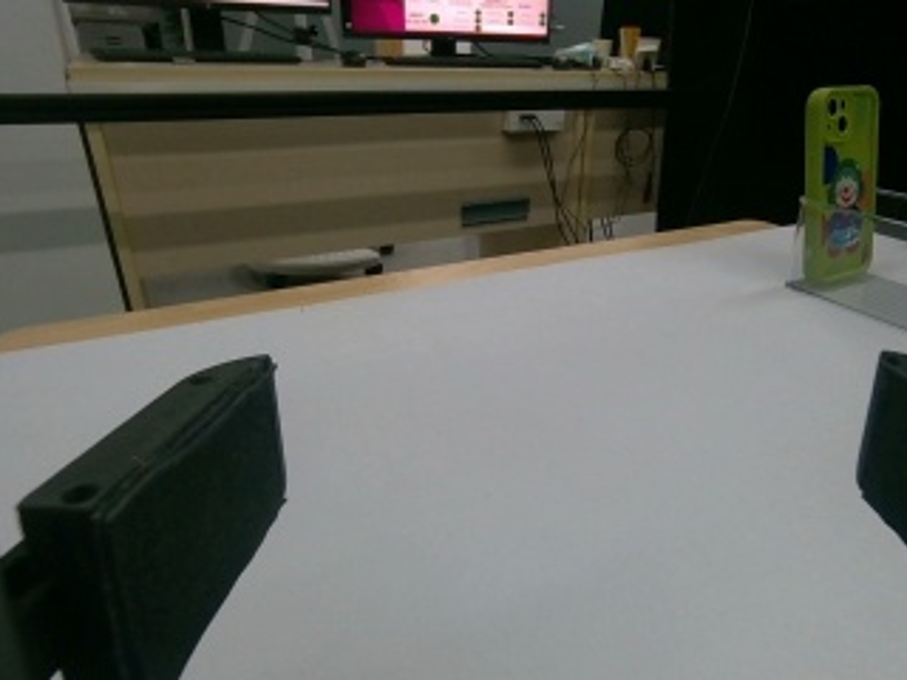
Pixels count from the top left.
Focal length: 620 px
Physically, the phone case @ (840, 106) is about fifteen centimetres in length.
